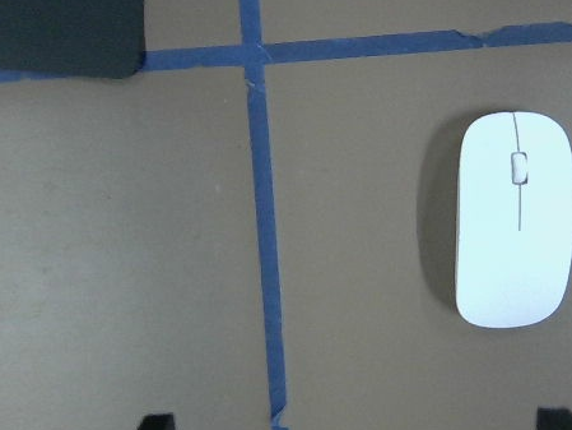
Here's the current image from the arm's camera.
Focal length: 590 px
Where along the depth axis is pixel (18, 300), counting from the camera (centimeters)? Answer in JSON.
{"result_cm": 32.7}

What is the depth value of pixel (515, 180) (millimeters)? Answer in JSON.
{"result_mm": 284}

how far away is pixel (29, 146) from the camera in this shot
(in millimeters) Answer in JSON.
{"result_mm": 311}

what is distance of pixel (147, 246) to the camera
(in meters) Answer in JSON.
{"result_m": 0.319}

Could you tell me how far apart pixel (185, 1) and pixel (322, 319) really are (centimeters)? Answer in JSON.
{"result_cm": 17.9}

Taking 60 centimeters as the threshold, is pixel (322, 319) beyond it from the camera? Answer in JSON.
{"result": false}

